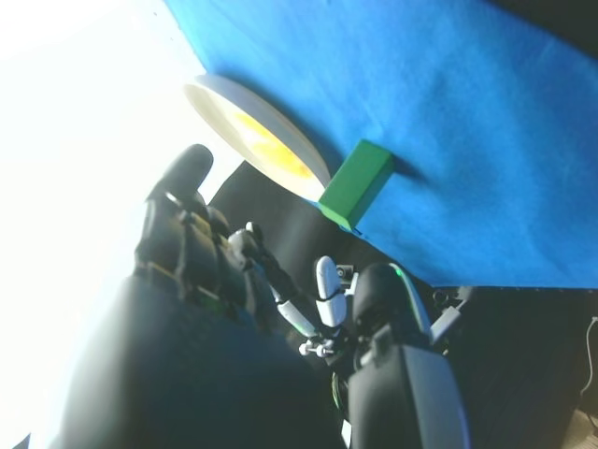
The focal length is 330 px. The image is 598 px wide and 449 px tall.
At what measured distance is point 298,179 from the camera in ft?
1.215

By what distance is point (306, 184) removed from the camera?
0.366 metres

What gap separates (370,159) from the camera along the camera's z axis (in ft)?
0.644

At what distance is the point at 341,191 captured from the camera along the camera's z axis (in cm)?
19.6
